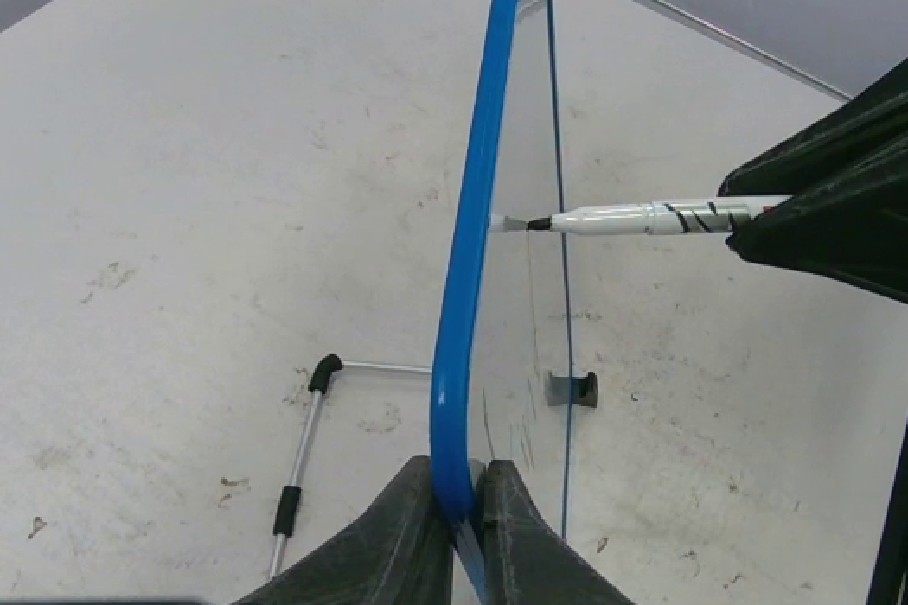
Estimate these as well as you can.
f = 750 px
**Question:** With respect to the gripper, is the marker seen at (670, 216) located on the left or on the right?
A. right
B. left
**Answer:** A.

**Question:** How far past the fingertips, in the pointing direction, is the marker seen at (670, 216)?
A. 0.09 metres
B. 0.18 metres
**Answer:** A.

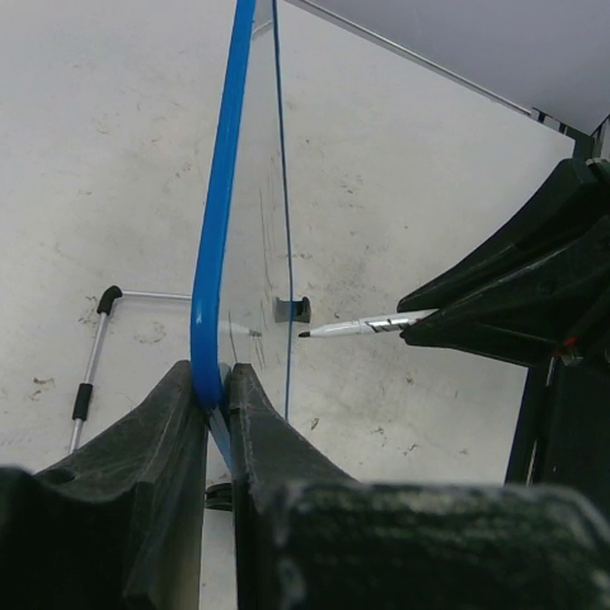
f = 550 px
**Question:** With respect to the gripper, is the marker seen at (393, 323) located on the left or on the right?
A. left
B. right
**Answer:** B.

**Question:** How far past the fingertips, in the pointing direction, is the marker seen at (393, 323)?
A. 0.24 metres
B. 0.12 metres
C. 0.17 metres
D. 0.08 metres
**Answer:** B.

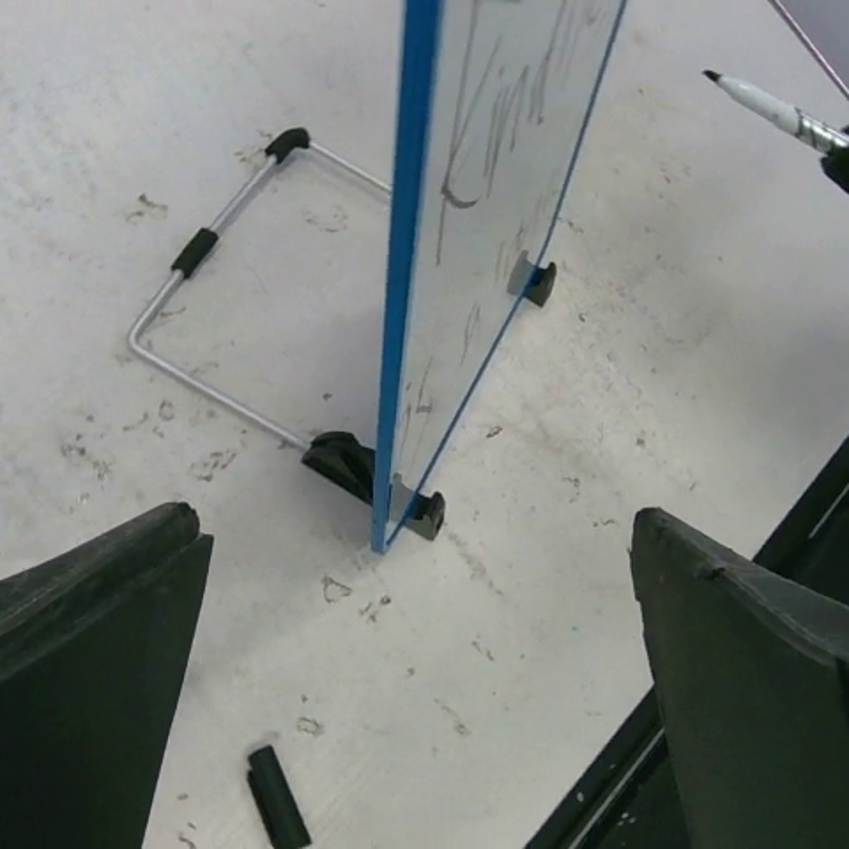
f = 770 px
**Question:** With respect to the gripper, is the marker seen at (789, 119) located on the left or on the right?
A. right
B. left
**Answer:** A.

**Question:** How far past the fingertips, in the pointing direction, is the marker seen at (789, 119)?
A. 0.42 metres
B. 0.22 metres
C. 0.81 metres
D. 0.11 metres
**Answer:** B.

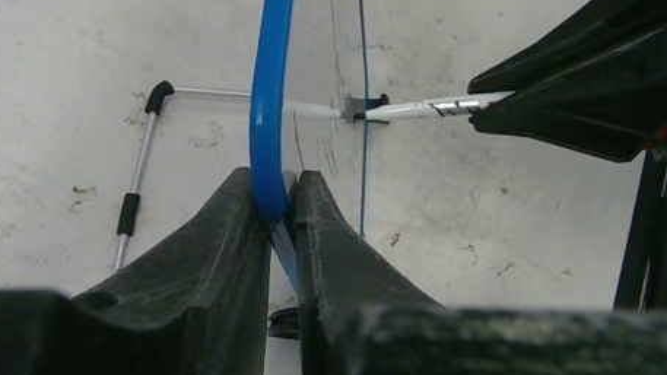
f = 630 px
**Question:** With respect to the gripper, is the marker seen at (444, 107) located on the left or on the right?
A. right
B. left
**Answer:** A.

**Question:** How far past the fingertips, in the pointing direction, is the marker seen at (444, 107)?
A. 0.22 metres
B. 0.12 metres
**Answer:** B.

